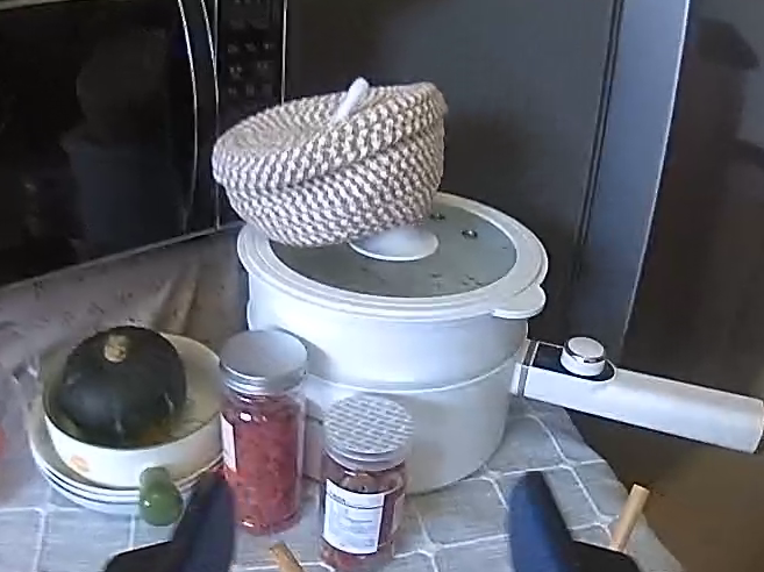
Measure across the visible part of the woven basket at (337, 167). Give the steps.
Physical span ≈ 16.5 cm
Opposite edges: (225, 193), (445, 137)
Span in the image = sqrt((445 - 225)^2 + (193 - 137)^2) = 227 px
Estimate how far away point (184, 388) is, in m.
0.55
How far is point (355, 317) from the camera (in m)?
0.47
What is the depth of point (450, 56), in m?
0.75
